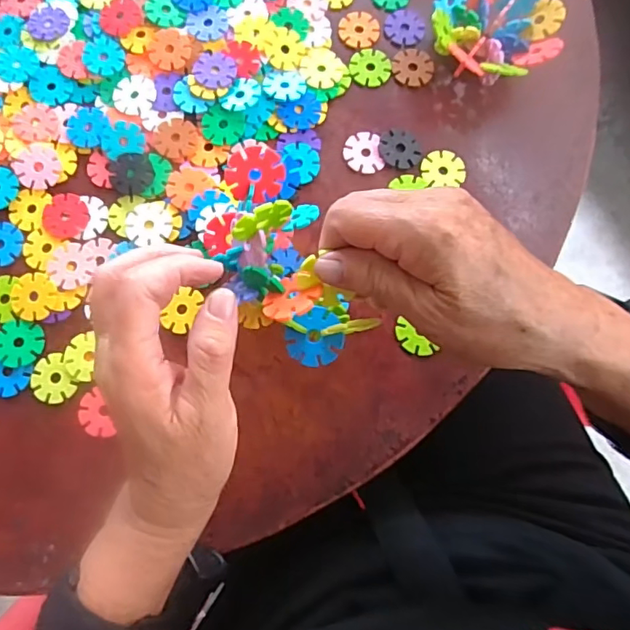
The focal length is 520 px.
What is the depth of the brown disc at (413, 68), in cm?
40.0
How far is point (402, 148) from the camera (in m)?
0.375
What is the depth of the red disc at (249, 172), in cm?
28.0
